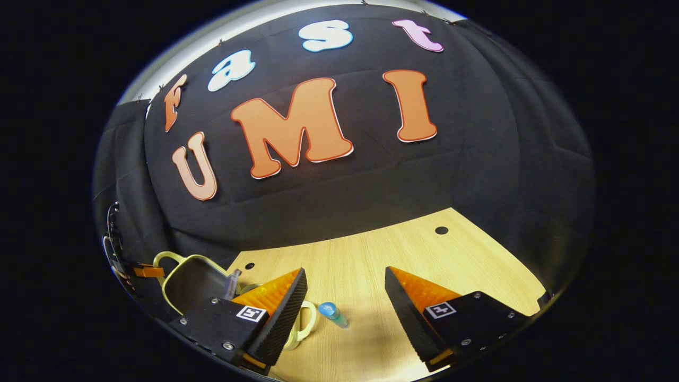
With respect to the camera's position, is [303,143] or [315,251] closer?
[303,143]

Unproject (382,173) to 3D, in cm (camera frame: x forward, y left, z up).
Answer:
(58.7, -15.1, 9.1)

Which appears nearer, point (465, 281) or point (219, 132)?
point (465, 281)

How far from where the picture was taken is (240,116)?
0.455 meters

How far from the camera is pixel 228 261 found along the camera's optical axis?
747mm

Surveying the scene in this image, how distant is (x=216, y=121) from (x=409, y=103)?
701 mm

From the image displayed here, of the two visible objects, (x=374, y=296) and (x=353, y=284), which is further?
(x=353, y=284)

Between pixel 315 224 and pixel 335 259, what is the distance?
0.593ft

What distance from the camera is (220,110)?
0.436 m

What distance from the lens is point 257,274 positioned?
1.965ft

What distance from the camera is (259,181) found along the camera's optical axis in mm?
579

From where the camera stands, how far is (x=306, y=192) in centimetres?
61.1

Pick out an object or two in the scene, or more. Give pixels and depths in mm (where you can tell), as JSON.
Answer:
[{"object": "table", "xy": [371, 254], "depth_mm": 579}, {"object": "bottle", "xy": [333, 312], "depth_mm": 261}, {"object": "suitcase", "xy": [191, 280]}]

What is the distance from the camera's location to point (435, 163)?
57.4cm

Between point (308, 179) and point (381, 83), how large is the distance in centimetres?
45.2

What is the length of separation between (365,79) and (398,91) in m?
0.119

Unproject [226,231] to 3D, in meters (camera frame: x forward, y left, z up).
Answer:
(0.683, 0.556, -0.195)

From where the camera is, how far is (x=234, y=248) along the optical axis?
29.21 inches
